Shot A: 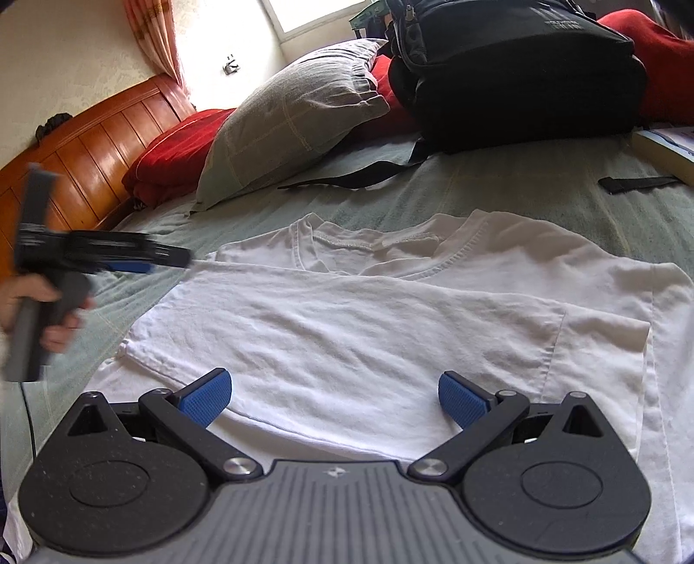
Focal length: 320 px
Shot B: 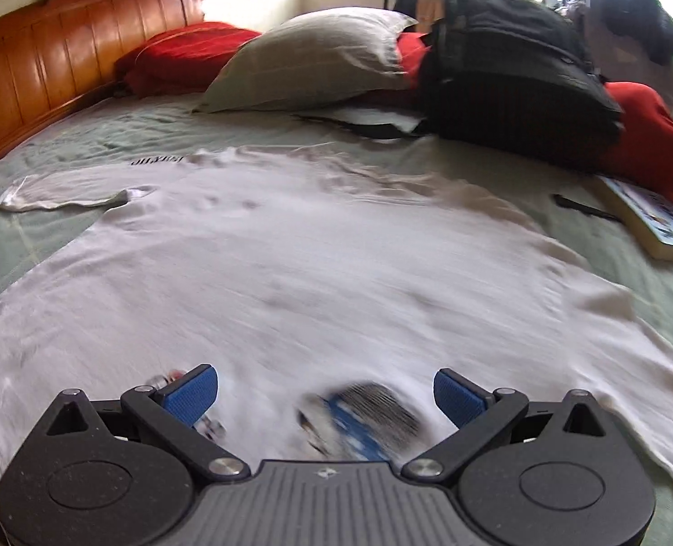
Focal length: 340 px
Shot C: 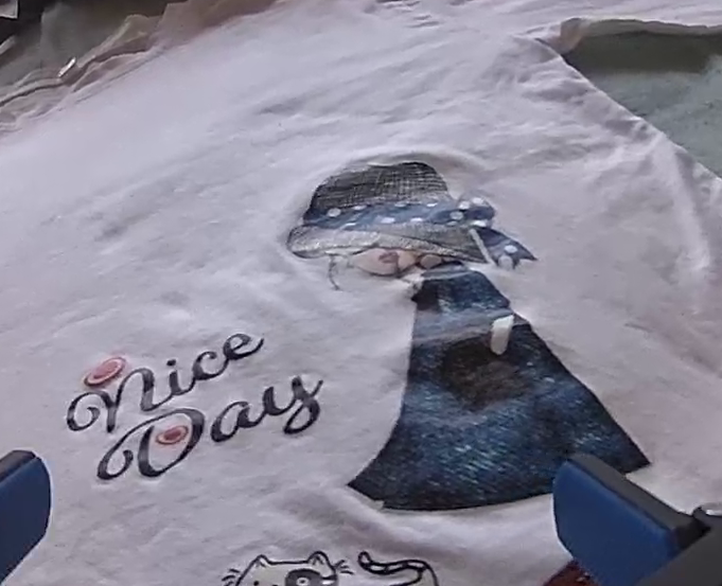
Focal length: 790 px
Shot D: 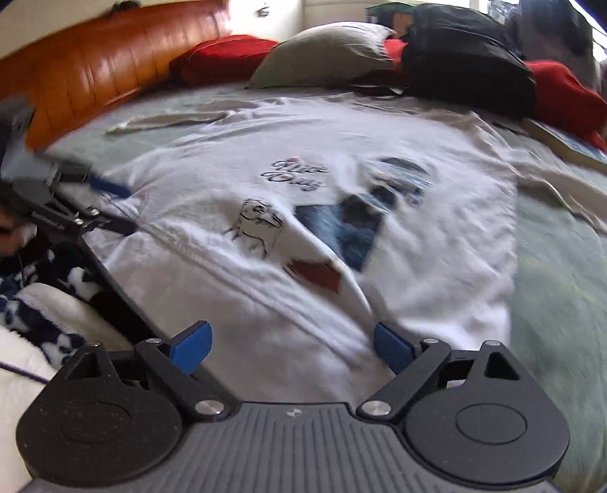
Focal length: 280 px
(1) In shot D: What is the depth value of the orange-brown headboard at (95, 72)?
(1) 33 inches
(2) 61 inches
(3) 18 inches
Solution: (1) 33 inches
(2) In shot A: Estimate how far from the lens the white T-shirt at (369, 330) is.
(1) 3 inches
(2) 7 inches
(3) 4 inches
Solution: (2) 7 inches
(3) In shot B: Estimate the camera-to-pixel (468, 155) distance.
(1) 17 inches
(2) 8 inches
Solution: (1) 17 inches
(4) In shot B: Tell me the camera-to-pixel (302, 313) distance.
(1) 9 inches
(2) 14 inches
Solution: (1) 9 inches
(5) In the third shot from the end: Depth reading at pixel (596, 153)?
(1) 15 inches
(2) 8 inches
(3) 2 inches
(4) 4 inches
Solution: (1) 15 inches
